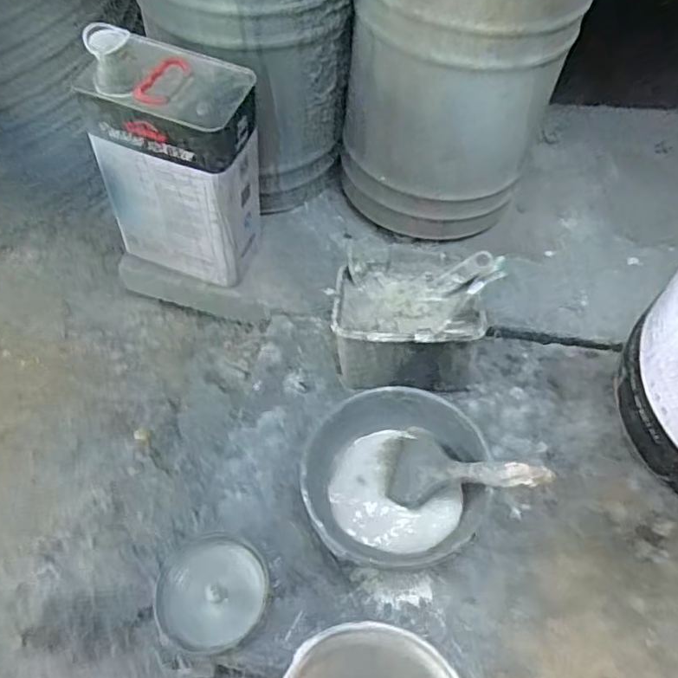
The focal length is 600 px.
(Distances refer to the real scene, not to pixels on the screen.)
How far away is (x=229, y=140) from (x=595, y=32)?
837 millimetres

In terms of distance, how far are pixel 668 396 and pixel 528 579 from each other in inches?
8.09

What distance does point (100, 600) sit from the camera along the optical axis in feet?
2.023

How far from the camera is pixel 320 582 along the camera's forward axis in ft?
1.833

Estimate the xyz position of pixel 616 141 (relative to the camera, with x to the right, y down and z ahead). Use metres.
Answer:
(0.425, -0.302, 0.912)

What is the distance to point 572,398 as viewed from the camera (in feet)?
2.169

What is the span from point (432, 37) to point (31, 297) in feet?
1.993

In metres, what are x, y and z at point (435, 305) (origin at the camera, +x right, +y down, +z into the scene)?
(0.102, -0.036, 0.632)

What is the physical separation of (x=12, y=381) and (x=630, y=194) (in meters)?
0.870

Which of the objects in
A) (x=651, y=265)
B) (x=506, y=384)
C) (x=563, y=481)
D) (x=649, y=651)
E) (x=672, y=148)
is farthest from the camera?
(x=672, y=148)

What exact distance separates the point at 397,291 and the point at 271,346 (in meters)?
0.178

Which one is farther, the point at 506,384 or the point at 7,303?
the point at 7,303

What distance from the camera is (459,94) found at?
0.640 meters

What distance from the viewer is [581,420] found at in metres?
0.644

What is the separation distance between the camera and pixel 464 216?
775 millimetres

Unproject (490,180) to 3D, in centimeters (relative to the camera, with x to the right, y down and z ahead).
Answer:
(18.6, -19.4, 73.1)

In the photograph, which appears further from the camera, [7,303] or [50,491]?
[7,303]

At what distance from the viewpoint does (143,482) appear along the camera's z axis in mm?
690

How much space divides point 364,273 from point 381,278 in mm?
19

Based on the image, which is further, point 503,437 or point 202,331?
point 202,331

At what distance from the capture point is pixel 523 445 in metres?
0.633

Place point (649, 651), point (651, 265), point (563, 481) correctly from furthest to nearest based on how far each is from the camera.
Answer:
point (651, 265) → point (563, 481) → point (649, 651)

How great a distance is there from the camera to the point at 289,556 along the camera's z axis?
0.571 m
